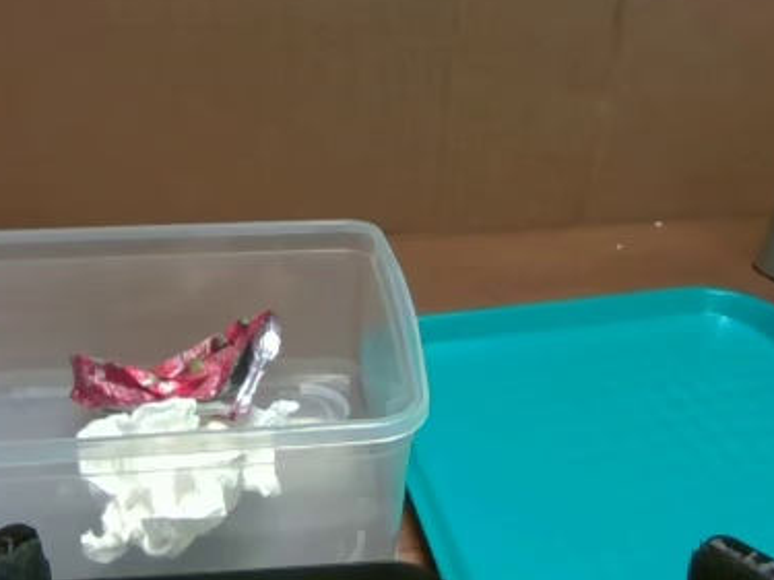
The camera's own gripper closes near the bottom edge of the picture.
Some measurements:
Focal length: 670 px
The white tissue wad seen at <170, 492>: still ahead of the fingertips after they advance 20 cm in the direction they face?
nope
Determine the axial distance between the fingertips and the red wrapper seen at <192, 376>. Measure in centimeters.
21.8 cm
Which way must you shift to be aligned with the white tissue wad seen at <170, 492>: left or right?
left
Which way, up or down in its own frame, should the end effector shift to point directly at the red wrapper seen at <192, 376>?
down
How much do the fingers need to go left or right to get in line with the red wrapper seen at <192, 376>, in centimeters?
8.9 cm left
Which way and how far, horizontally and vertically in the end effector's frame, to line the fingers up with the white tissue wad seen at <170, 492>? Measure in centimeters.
6.9 cm left and 8.2 cm down
